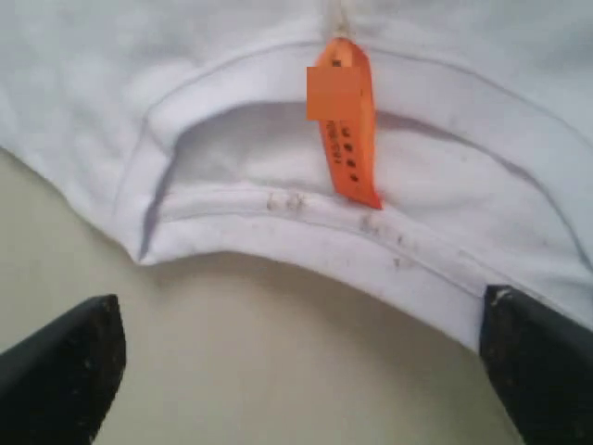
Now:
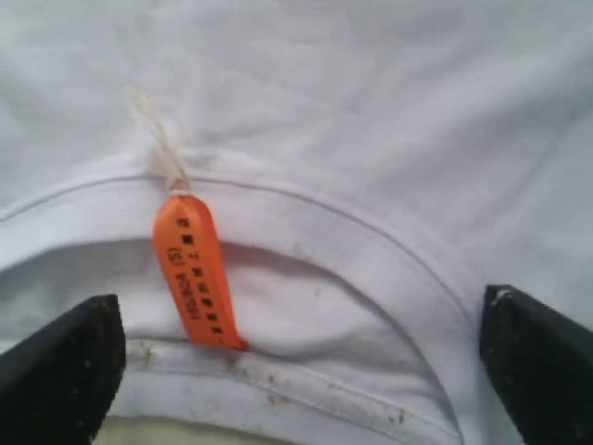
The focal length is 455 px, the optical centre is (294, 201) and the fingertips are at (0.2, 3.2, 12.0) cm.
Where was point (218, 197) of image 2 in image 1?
[382, 67]
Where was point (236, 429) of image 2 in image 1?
[359, 289]
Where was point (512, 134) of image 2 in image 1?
out of view
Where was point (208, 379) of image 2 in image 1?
[343, 234]
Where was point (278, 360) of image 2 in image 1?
[409, 225]
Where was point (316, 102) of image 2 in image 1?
out of view
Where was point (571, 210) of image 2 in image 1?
out of view
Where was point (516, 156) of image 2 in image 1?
out of view
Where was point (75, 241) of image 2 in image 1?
[257, 100]
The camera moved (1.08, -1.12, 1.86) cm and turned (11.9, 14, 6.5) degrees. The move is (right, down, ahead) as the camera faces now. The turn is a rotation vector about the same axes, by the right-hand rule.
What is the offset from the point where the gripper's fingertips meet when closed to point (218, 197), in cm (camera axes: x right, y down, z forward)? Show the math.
Match in image 1: (382, 67)
Lens distortion: small
Corrected for the turn = (382, 67) rotated by (-11.9, -14, -6.5) degrees = (259, 164)
Disparity in x = 259 - 218 = 41 px
Pixels from centre = 259 - 294 = -35 px
Depth = (focal length × move right - pixels from centre × move ahead) / disparity = (455 × 1.08 - (-35) × 1.86) / 41 = (491.4 - (-65.1)) / 41 = 556.5 / 41 = 13.6 cm
Right of the camera = (x - centre x) × depth / focal length = (218 - 294) × 13.6 / 455 = -2.3 cm
Down from the camera = (y - centre y) × depth / focal length = (197 - 201) × 13.6 / 455 = -0.1 cm
From the fingertips = (right, down, depth) - fingertips = (-2.3, -0.1, 13.6) - (0.2, 3.2, 12.0) = (-2.5, -3.3, 1.6) cm
Between the fingers? no
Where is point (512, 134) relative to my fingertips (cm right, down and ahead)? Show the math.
Match in image 1: out of view, so can't triangulate
Estimated depth ≈ 12.8 cm
Right of the camera = (x - centre x) × depth / focal length = (512 - 294) × 12.8 / 455 = 6.1 cm
Down from the camera = (y - centre y) × depth / focal length = (134 - 201) × 12.8 / 455 = -1.9 cm
From the fingertips = (right, down, depth) - fingertips = (6.1, -1.9, 12.8) - (0.2, 3.2, 12.0) = (5.9, -5.1, 0.8) cm
Between the fingers? no
